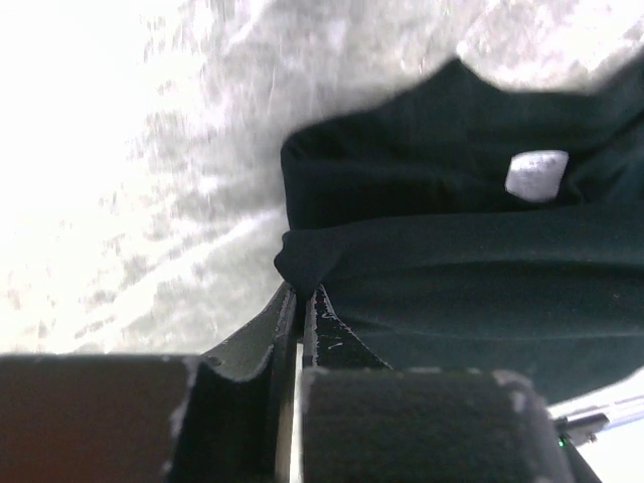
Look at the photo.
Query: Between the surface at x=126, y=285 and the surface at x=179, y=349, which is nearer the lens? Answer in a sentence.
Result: Comparing the surface at x=179, y=349 and the surface at x=126, y=285, the smaller distance from the camera belongs to the surface at x=126, y=285.
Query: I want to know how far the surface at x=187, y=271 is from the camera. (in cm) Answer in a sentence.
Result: The estimated depth of the surface at x=187, y=271 from the camera is 18.2 cm.
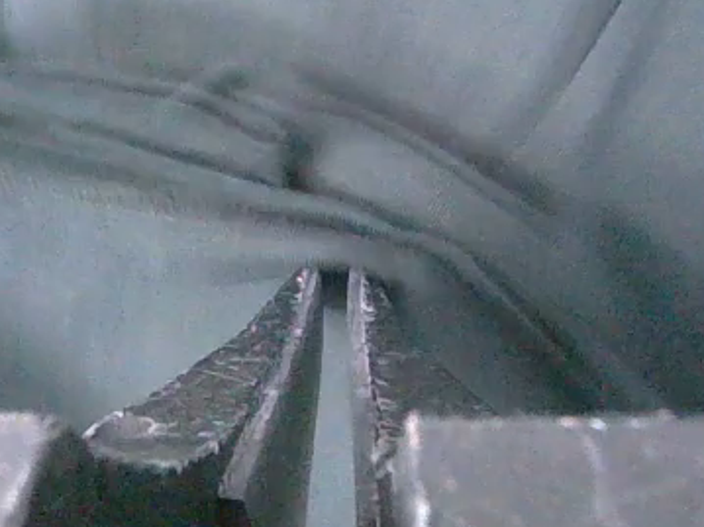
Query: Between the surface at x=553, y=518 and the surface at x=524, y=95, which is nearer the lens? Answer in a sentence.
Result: Comparing the surface at x=524, y=95 and the surface at x=553, y=518, the smaller distance from the camera belongs to the surface at x=553, y=518.
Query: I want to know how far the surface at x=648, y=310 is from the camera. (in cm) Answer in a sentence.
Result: The estimated depth of the surface at x=648, y=310 from the camera is 14.8 cm.
